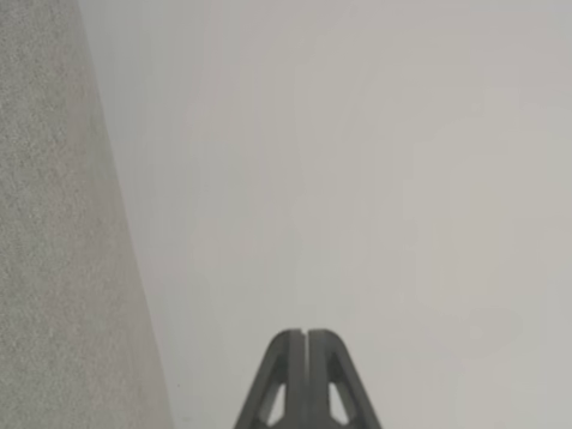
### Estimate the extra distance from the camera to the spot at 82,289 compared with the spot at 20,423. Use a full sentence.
From the viewpoint, the spot at 82,289 is farther than the spot at 20,423 by approximately 7.0 centimeters.

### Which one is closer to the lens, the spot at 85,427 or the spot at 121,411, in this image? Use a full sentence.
In the comparison between the spot at 85,427 and the spot at 121,411, the closer to the camera is the spot at 85,427.

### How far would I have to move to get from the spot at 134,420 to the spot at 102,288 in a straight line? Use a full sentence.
The distance from the spot at 134,420 to the spot at 102,288 is 10.6 centimeters.

